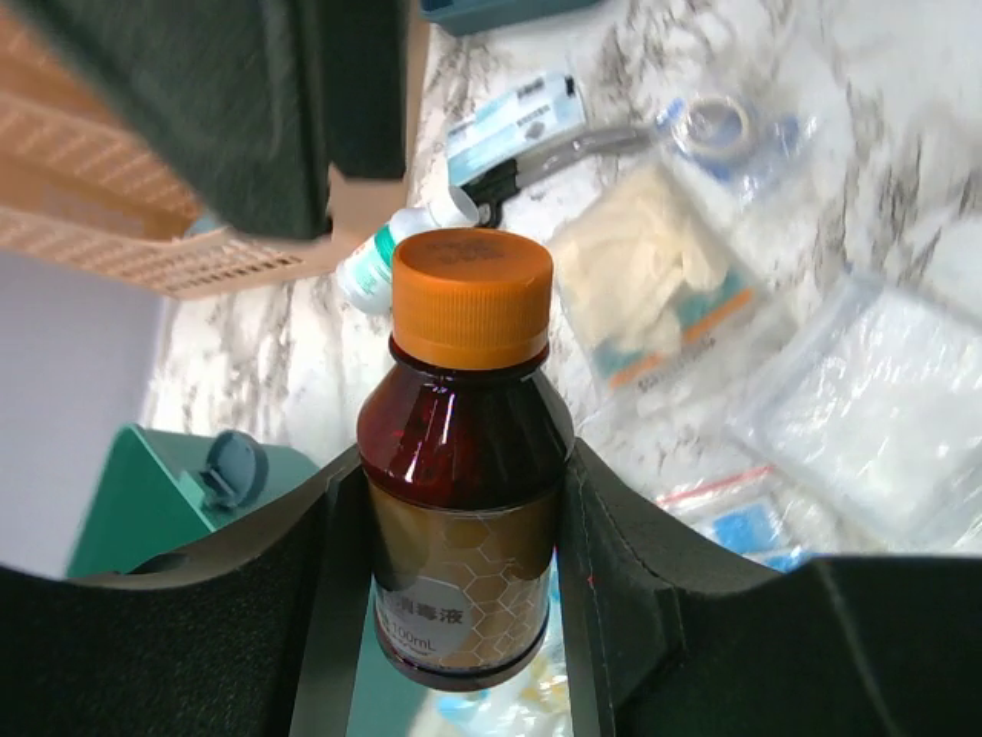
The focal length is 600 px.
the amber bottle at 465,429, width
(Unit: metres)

Roughly 0.039 m.

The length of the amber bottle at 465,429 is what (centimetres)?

Roughly 9.7 cm.

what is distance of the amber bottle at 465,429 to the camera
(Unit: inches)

Roughly 4.1 in.

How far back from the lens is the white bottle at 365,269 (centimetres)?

Roughly 38.4 cm.

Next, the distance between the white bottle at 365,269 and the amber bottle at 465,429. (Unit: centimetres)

Roughly 30.0 cm.

